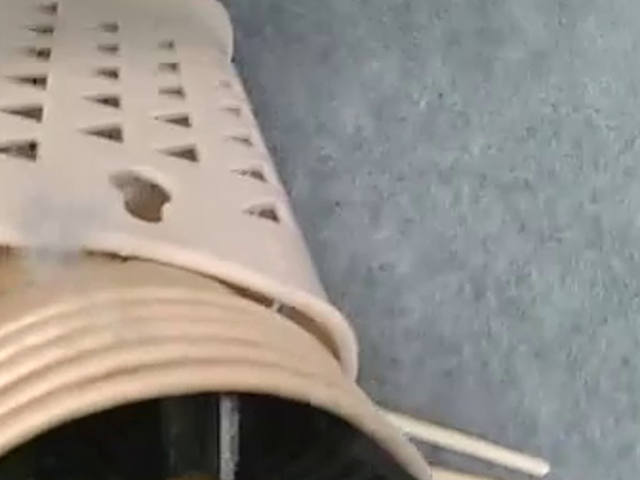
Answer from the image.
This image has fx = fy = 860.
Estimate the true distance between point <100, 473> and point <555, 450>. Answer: 30.2 cm
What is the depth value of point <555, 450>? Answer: 37.0 cm
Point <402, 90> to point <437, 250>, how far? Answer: 6.8 cm
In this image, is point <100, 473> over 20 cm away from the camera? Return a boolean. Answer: false
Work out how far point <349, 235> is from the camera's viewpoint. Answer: 34.5 cm
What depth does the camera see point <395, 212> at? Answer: 35.5 cm
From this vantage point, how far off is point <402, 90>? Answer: 36.2 cm
